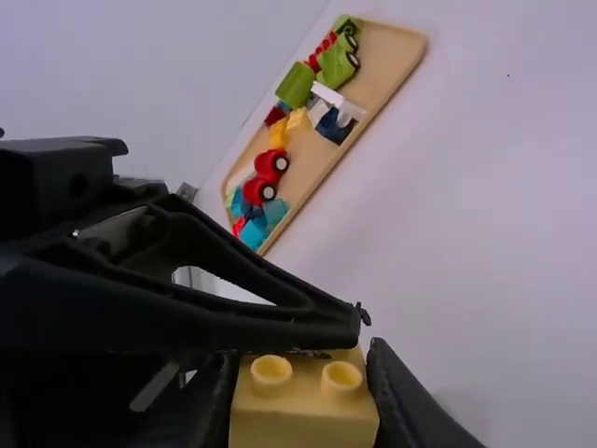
How far does point x=427, y=86 lie from the point of view of this shot?
About 399 millimetres from the camera.

How far does the smooth yellow block seen at x=303, y=420 lie from the point of view of this shot?
About 76 millimetres from the camera.

How far does point x=57, y=133 lie from the point of view of this shot?
About 703 millimetres from the camera.

How far does point x=189, y=95 lie from the point of view of this shot?
About 716 millimetres from the camera.

How far does point x=225, y=89 lie from the point of view of this shot?
About 723 millimetres from the camera.

How far does point x=571, y=285 lie from the point of view of this shot?
About 226 millimetres from the camera.

Point x=256, y=283 is how far from the smooth yellow block seen at x=303, y=420?
It's about 46 millimetres.

